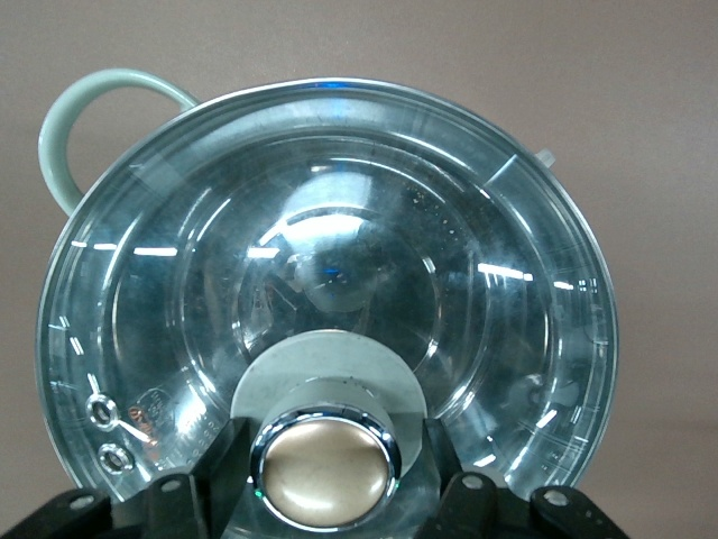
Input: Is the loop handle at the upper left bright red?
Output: No, it's pale green.
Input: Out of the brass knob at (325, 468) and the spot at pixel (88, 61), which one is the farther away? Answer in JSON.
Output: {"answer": "spot at pixel (88, 61)"}
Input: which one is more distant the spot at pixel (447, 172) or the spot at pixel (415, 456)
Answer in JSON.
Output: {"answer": "spot at pixel (447, 172)"}
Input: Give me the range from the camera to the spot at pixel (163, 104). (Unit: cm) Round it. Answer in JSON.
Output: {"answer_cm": 28}
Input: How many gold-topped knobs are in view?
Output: Just one.
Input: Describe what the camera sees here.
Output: A round, shiny glass lid covers what looks like a pot with a pale green loop handle, set on a plain brownish surface. The lid's knob has a gold-colored top with a silver rim and sits on a pale round base. Black gripper fingers reach in from the bottom edge on either side of the knob.
